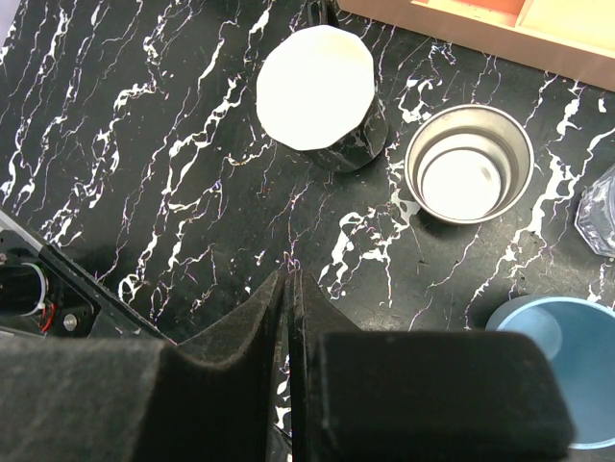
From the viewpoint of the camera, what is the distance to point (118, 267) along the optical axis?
0.438 meters

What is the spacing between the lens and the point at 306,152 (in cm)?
25.4

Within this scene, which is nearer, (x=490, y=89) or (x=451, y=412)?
(x=451, y=412)

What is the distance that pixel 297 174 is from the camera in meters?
0.369

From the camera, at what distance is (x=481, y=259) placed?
1.015 ft

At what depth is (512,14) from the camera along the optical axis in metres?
0.299

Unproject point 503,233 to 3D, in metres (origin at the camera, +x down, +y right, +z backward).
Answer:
(-0.001, 0.158, -0.305)

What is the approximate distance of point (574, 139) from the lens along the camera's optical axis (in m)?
0.292

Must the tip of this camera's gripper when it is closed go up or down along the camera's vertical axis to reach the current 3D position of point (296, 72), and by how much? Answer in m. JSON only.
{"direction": "up", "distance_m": 0.125}

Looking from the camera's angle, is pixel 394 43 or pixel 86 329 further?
pixel 86 329

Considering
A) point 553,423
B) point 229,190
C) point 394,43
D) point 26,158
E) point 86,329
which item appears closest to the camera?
point 553,423

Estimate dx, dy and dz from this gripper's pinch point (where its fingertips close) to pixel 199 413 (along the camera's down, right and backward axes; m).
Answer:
(0.006, -0.006, 0.101)

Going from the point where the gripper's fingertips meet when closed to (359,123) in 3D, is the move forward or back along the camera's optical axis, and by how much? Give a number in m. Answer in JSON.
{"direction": "forward", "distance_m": 0.087}

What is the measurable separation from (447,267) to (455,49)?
0.618 ft

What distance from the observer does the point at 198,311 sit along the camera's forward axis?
39.8cm

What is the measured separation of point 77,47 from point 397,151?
17.23 inches

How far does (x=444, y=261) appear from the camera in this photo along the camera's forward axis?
319 millimetres

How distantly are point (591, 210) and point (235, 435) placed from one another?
0.280 meters

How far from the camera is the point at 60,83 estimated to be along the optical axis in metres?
0.489

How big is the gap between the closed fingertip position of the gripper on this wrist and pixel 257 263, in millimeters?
233

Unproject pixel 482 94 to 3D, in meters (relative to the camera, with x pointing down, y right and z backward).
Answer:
(-0.118, 0.147, -0.316)

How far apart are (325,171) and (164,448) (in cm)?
33.4

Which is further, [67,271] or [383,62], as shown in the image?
[67,271]

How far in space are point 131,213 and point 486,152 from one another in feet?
1.233

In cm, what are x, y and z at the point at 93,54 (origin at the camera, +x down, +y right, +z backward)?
(-22.7, -27.1, -47.2)

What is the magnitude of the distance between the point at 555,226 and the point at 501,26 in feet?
0.515

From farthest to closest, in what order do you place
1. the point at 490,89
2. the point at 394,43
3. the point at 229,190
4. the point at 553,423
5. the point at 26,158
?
the point at 26,158 > the point at 229,190 > the point at 394,43 > the point at 490,89 > the point at 553,423
